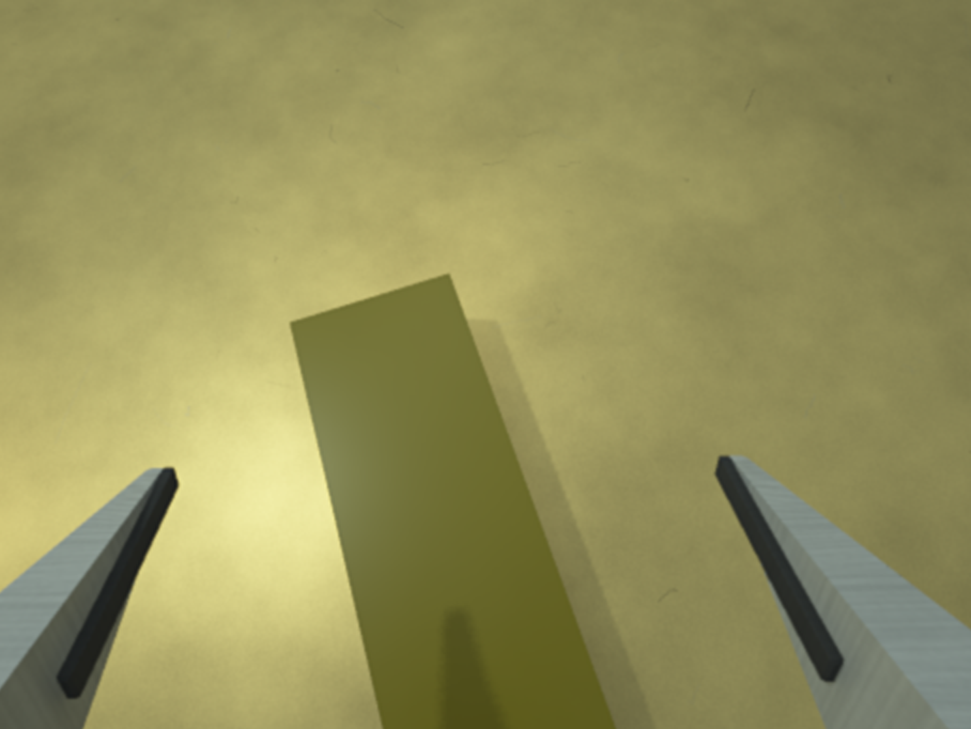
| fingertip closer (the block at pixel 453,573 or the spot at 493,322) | The block at pixel 453,573. |
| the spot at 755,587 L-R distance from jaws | 0.101 metres to the right. |
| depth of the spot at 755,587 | 0.206 metres. |
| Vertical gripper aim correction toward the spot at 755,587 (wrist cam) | Down. |
